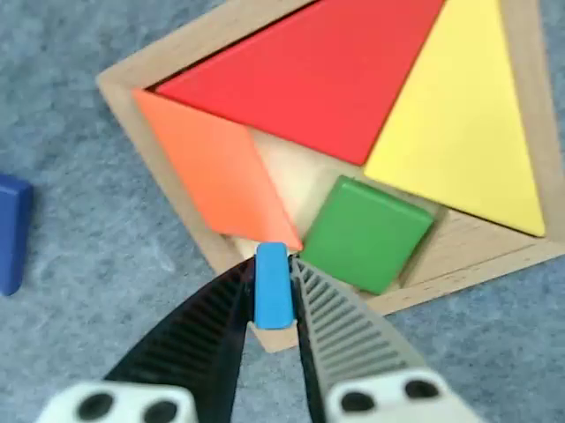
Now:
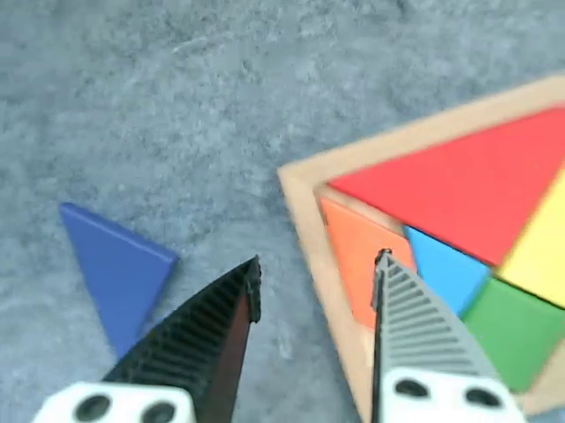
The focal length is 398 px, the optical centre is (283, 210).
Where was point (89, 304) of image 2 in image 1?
out of view
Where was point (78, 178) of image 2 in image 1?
out of view
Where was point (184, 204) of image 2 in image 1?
[17, 128]
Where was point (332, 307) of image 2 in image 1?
[195, 224]
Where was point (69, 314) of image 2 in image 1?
out of view
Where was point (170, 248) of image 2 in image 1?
[21, 178]
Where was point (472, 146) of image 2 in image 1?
[316, 20]
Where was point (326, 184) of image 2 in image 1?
[153, 89]
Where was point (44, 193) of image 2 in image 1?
out of view
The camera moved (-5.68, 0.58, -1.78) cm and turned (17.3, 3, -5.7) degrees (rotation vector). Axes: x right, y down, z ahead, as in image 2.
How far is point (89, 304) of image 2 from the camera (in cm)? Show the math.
Same point in image 1: out of view, so can't triangulate
Depth by eye ≈ 15.5 cm
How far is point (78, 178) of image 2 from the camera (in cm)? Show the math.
Same point in image 1: out of view, so can't triangulate
Depth by eye ≈ 14.8 cm
